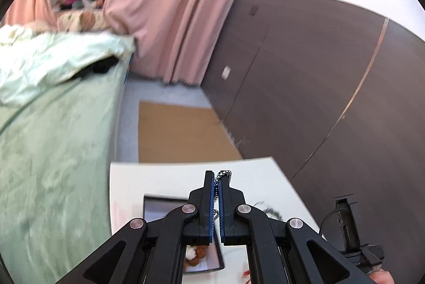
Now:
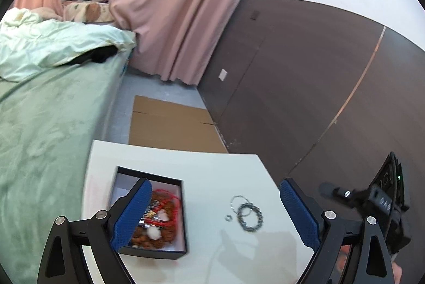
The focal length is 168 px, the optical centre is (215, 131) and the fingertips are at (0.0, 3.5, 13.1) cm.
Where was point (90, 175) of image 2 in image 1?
[113, 202]
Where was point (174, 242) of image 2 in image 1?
[208, 259]
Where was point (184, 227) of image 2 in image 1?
[217, 244]
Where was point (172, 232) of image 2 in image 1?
[204, 250]
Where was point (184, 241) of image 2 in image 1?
[218, 257]
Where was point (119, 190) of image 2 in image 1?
[148, 214]
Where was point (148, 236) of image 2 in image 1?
[186, 257]
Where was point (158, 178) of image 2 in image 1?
[185, 200]
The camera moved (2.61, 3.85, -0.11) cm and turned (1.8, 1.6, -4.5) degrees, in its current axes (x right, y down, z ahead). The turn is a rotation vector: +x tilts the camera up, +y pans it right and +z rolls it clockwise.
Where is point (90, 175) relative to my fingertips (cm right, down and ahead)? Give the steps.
Same point in image 1: (113, 202)
Lens distortion: too large to triangulate
Depth by eye ≈ 22.4 cm
Right of the camera ≈ -21.5 cm
Down from the camera ≈ 7.6 cm
Offset = (right, down, depth) - fingertips = (-21.5, 7.6, 22.4) - (0.0, 3.5, 13.1) = (-21.5, 4.1, 9.3) cm
Would closing now pinch that exact spot? no
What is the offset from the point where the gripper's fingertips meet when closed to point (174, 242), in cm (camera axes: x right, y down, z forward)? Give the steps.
Same point in image 1: (208, 259)
Lens distortion: too large to triangulate
Depth by eye ≈ 20.4 cm
Right of the camera ≈ -5.9 cm
Down from the camera ≈ 16.2 cm
Offset = (right, down, depth) - fingertips = (-5.9, 16.2, 20.4) - (0.0, 3.5, 13.1) = (-5.9, 12.7, 7.3) cm
Would closing now pinch that exact spot? no
